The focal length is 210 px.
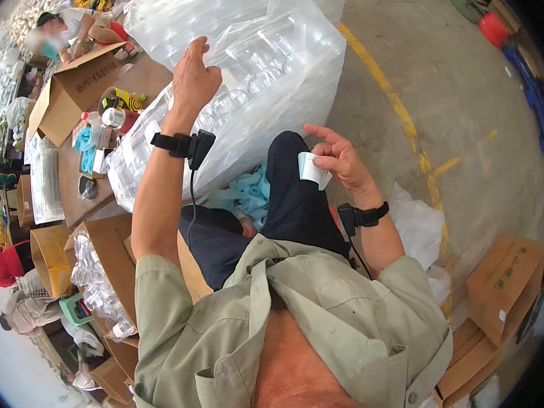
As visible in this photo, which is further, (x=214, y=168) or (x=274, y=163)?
(x=274, y=163)

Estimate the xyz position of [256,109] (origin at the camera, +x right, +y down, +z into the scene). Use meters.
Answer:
(-0.028, -0.191, 0.391)

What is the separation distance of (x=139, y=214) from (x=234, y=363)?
250 millimetres

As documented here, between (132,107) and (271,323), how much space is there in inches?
34.73

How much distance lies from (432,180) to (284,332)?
46.07 inches

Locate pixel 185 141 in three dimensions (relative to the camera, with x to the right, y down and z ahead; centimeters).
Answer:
(-13.2, -9.6, 29.3)

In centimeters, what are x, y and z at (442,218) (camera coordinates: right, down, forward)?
(84.2, 7.4, 77.4)

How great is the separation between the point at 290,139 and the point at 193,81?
356mm

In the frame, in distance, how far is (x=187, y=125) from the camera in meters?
0.285

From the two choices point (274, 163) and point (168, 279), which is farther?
point (274, 163)

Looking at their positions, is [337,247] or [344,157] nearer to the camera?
[344,157]

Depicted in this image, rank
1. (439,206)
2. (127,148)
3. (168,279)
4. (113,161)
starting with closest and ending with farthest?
(168,279) → (127,148) → (113,161) → (439,206)

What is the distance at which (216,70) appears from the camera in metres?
0.291

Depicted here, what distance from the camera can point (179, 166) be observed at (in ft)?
0.992

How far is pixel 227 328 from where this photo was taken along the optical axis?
22.7 cm

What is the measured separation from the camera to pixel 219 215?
0.827 meters

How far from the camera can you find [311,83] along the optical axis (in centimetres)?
47.3

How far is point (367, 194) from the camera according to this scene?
0.390m

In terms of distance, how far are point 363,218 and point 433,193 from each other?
90.5 cm

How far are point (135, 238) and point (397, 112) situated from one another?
125.4 centimetres

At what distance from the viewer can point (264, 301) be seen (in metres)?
0.235

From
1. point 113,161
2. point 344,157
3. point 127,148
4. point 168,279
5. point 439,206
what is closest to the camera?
point 168,279

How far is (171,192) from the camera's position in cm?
29.6
